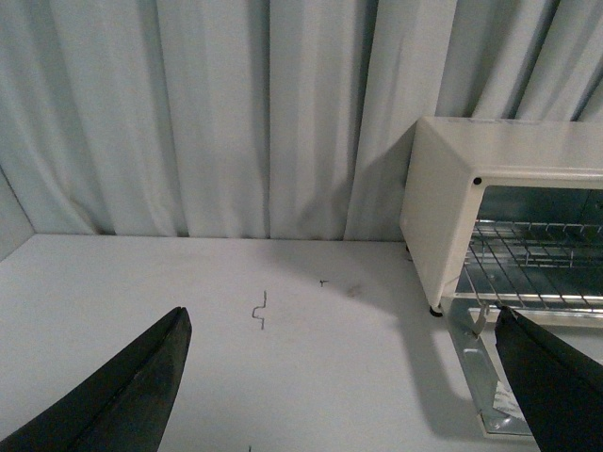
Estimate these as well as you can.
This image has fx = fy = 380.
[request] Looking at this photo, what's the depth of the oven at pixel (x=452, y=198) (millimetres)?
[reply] I'd say 389 mm.
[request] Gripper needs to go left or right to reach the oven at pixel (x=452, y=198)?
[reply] Right, that's it.
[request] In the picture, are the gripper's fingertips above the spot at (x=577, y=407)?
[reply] Yes.
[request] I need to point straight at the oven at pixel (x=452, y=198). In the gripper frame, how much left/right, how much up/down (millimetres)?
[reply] It's 149 mm right and 95 mm down.
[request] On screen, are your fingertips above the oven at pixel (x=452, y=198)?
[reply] No.
